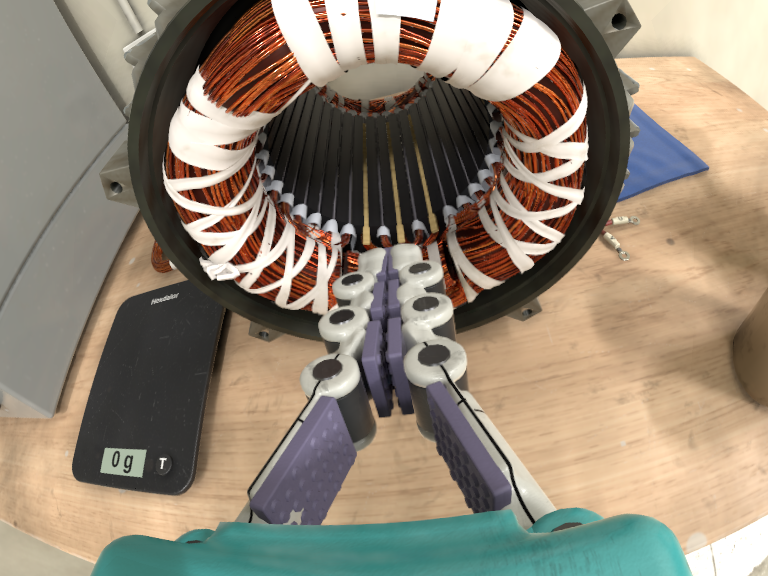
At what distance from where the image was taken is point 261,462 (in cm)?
25.7

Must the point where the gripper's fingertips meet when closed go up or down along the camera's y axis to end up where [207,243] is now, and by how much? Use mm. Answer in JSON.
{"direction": "up", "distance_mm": 23}

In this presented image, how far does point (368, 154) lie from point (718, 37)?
708mm

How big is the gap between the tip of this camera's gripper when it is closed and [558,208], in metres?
0.09

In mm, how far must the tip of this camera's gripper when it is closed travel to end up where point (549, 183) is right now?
90

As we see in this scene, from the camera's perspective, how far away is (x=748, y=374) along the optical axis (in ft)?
0.58

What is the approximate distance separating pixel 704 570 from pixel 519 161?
3.958 ft

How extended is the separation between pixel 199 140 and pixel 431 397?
12.7cm

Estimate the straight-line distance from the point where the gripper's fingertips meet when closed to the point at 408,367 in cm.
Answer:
6.3

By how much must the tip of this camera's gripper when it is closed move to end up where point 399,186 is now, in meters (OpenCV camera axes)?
(0.008, -0.075, 0.134)

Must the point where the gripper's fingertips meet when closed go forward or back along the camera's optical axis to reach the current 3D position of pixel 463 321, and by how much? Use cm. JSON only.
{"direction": "forward", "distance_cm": 10.6}

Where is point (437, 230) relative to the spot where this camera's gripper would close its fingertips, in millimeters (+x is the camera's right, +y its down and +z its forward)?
(30, -37, 96)

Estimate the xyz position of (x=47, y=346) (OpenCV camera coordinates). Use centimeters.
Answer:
(-38.2, 6.6, 33.2)

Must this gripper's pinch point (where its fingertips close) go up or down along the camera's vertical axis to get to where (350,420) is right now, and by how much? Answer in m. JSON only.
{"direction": "down", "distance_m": 0.032}

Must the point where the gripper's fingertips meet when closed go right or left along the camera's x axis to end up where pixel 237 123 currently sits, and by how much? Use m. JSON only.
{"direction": "left", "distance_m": 0.058}

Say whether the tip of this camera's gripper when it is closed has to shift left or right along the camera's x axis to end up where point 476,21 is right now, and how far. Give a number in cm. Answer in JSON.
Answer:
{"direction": "right", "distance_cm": 2.7}

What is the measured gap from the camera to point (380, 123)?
352mm

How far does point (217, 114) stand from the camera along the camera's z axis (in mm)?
126

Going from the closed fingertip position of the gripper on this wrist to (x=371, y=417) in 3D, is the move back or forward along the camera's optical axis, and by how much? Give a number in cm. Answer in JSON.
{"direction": "back", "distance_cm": 5.0}

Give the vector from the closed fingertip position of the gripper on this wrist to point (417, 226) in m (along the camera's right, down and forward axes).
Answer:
(0.018, -0.041, 0.104)
